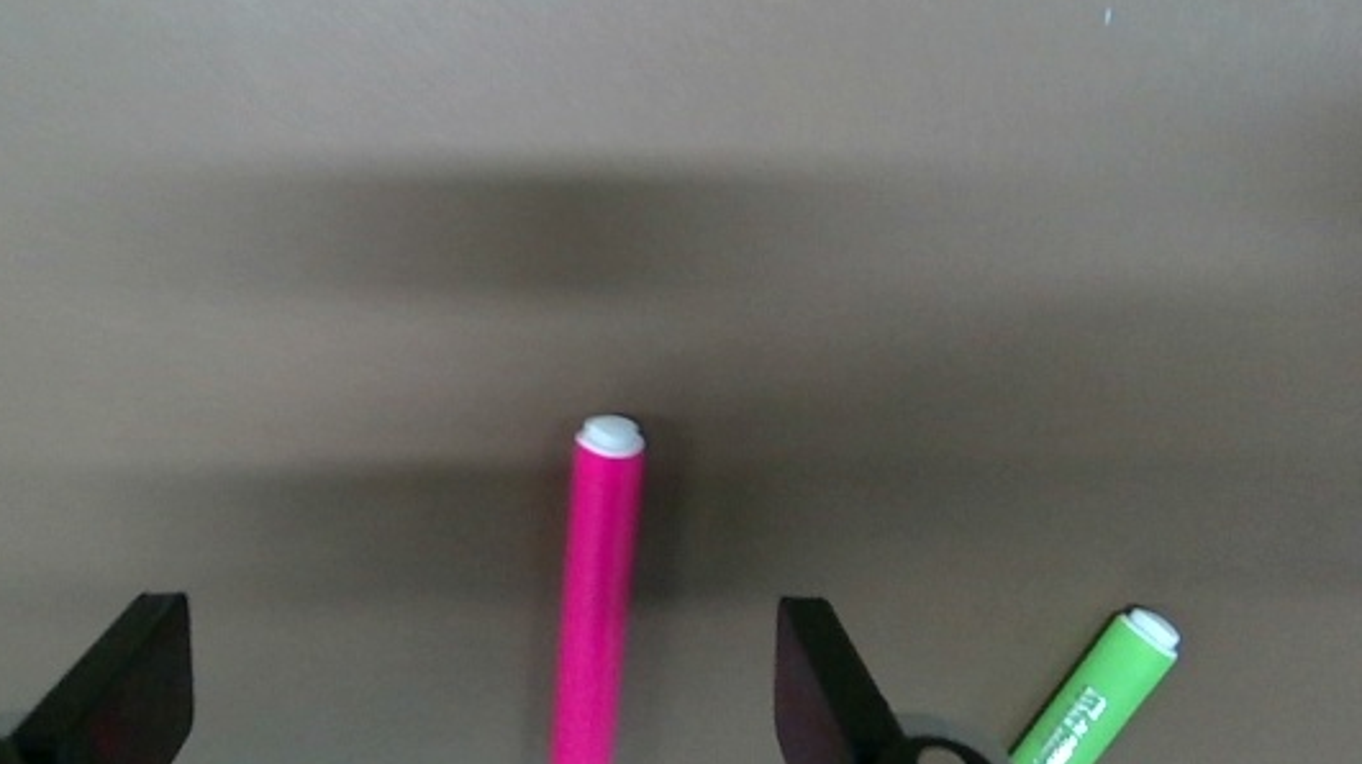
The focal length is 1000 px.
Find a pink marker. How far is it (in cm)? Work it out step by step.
Location: (606, 475)
Edges: (562, 630), (623, 635)
Span in pixels = sqrt((623 - 562)^2 + (635 - 630)^2) = 61 px
True span ≈ 1.5 cm
Distance from the camera = focal length * true span / span in pixels = 1000 * 1.5 / 61 = 24.6 cm
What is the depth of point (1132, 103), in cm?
23.2
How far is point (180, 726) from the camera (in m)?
0.147
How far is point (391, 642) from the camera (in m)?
0.252
